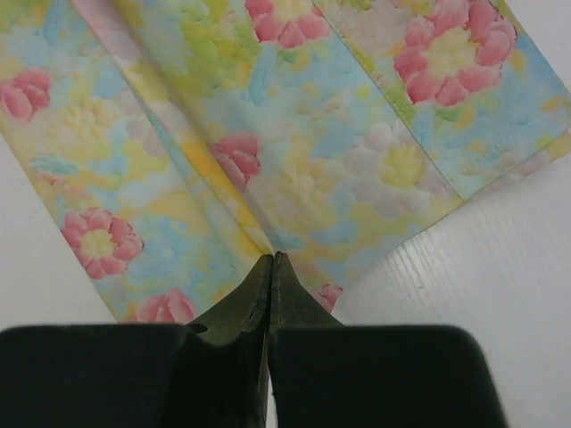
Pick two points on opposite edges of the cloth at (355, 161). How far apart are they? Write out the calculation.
Physical span ≈ 29.3 cm
Endpoints: (20, 161), (551, 161)
Span in the image = 551 − 20 = 531 px
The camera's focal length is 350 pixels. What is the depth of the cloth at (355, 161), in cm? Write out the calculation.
Distance = focal length × physical span ÷ span in the image = 350 × 29.3 ÷ 531 = 19.3 cm
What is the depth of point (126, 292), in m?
0.21
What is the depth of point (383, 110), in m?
0.18
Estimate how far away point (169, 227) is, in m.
0.20
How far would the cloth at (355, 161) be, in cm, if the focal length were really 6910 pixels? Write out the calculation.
Distance = focal length × physical span ÷ span in the image = 6910 × 29.3 ÷ 531 = 381.3 cm
